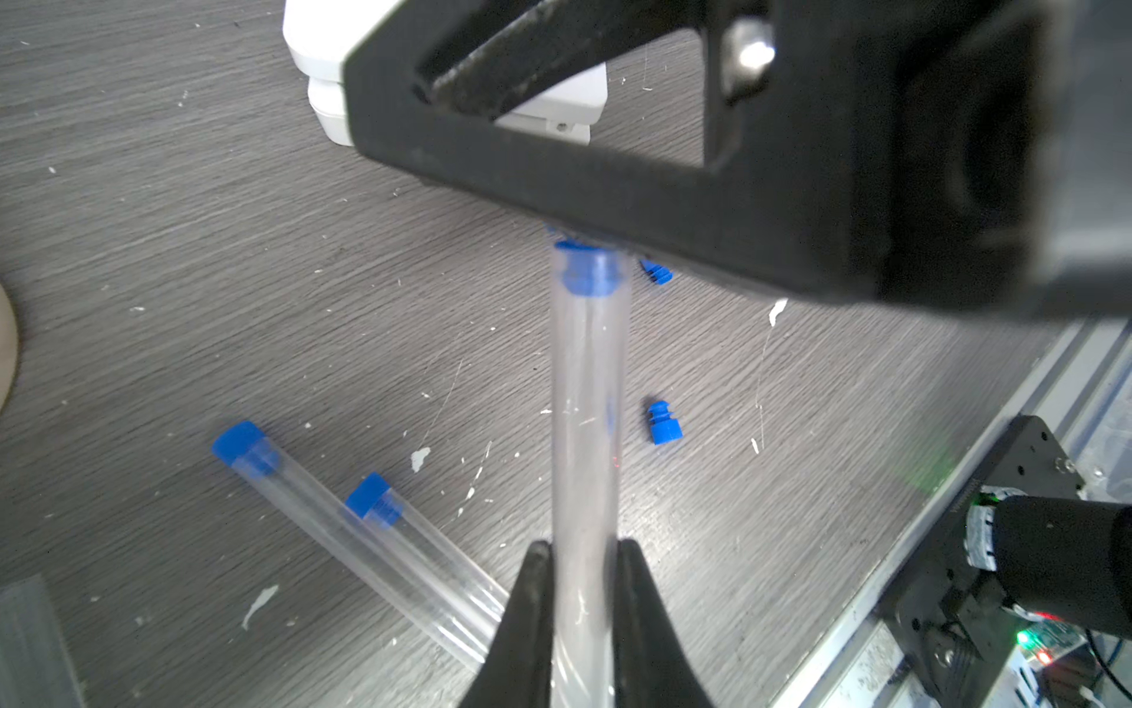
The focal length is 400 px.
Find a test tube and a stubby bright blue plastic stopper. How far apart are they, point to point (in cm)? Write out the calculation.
Test tube: at (402, 569), depth ≈ 17.4 cm
Stubby bright blue plastic stopper: at (367, 500), depth ≈ 16.6 cm
Offset in the image plane ≈ 3.4 cm
Depth offset = 17.4 - 16.6 = 0.8 cm
Straight-line distance = sqrt(offset in the image plane^2 + depth offset^2) = sqrt(3.4^2 + 0.8^2) = 3.5 cm
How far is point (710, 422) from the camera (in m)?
0.235
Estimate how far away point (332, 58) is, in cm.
16.1
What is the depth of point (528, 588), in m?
0.076
